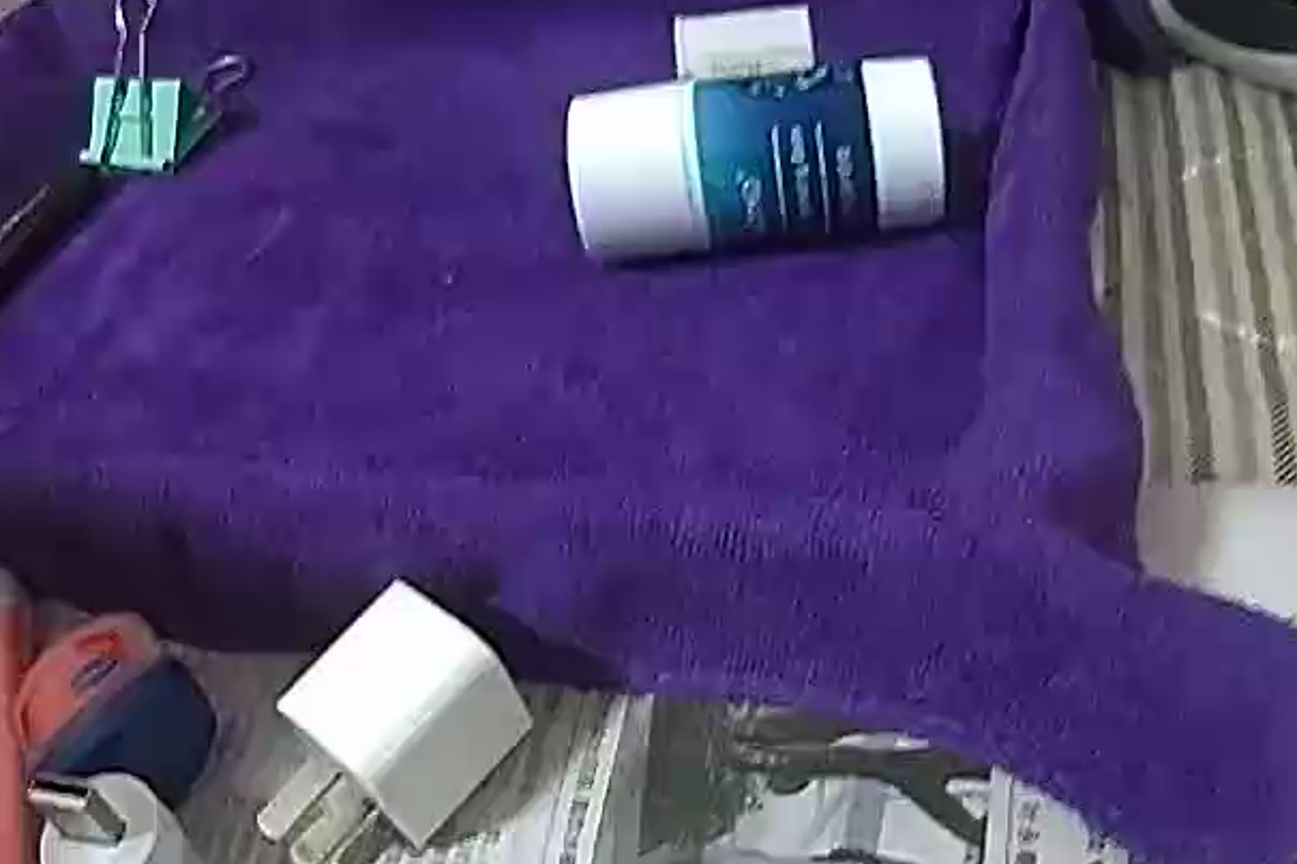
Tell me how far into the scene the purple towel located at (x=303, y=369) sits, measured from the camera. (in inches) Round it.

Roughly 11 inches.

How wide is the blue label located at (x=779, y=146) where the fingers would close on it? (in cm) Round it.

Roughly 3 centimeters.

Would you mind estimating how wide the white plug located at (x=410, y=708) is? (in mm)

About 32 millimeters.

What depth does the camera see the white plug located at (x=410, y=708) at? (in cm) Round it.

It's roughly 19 centimeters from the lens.

